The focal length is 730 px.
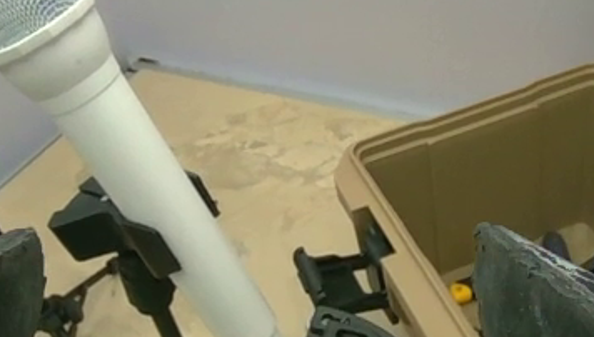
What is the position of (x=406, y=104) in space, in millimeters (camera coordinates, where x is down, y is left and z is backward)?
(-77, -128, -869)

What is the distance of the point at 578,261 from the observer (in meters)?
0.648

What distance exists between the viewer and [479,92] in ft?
2.648

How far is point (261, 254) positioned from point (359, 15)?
0.969 feet

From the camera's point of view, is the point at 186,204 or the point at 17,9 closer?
the point at 17,9

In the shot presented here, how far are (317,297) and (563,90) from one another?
266 millimetres

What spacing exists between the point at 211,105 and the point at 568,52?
0.448 metres

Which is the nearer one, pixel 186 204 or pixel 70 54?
pixel 70 54

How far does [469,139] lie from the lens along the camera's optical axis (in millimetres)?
578

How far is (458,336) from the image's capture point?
1.377ft

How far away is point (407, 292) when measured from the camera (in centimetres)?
45.1

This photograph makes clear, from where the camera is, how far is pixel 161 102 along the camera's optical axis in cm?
98.7

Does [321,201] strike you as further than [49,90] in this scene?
Yes

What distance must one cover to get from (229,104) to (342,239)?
30.2cm

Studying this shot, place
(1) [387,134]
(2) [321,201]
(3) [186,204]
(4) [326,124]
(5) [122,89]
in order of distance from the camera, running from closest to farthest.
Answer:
(5) [122,89] < (3) [186,204] < (1) [387,134] < (2) [321,201] < (4) [326,124]

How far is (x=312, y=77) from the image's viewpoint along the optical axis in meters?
0.930

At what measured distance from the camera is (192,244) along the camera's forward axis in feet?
1.046

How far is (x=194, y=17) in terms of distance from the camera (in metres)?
0.981

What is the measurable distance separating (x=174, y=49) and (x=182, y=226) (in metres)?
0.774

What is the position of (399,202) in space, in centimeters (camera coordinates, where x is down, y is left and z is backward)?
(2.7, -8.2, -59.3)

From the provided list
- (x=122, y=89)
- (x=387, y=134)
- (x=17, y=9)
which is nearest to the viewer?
(x=17, y=9)

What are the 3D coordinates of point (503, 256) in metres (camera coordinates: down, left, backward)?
(0.016, -0.037, -0.132)
